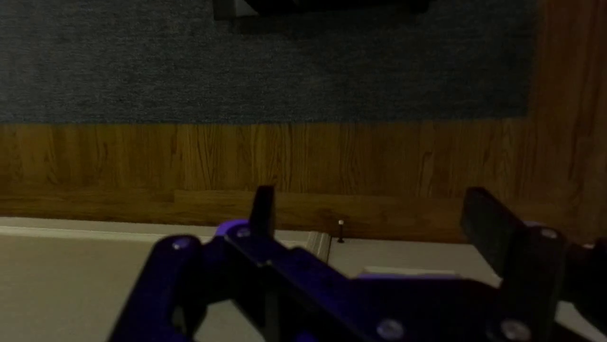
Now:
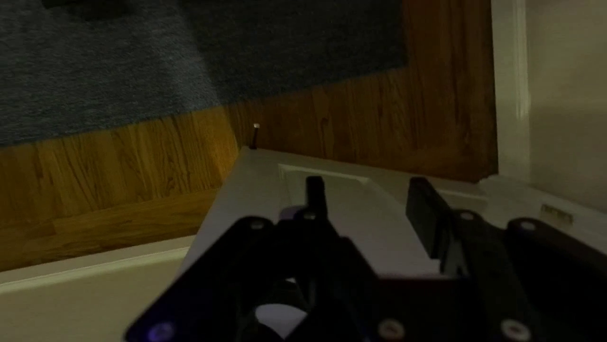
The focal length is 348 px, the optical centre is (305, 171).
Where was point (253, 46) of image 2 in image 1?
[376, 75]
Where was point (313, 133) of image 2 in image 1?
[413, 164]
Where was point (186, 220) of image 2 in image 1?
[279, 217]
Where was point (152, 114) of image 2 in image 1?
[274, 119]
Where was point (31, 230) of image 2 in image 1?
[156, 194]
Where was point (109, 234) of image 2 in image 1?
[214, 213]
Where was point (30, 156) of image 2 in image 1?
[171, 134]
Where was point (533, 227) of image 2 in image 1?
on the gripper
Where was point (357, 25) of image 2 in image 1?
[482, 71]
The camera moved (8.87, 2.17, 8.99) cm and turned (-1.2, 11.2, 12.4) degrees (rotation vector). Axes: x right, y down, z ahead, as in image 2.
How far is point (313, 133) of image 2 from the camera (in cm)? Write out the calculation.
Same point in image 1: (413, 164)
Lens distortion: small
Corrected for the turn = (413, 164) rotated by (1.2, -11.2, -12.4) degrees = (338, 142)
Disparity in x = 338 - 313 = 25 px
Pixels from centre = 338 - 305 = 33 px
Depth = (focal length * move right - pixels from centre * move ahead) / disparity = (348 * 8.87 - 33 * 8.99) / 25 = (3086.76 - 296.67) / 25 = 2790.09 / 25 = 111.6 cm
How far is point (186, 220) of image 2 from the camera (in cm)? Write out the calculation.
Same point in image 1: (279, 217)
Lens distortion: small
Corrected for the turn = (279, 217) rotated by (1.2, -11.2, -12.4) degrees = (220, 223)
Disparity in x = 220 - 186 = 34 px
Pixels from centre = 220 - 305 = -85 px
Depth = (focal length * move right - pixels from centre * move ahead) / disparity = (348 * 8.87 - (-85) * 8.99) / 34 = (3086.76 - (-764.15)) / 34 = 3850.91 / 34 = 113.3 cm
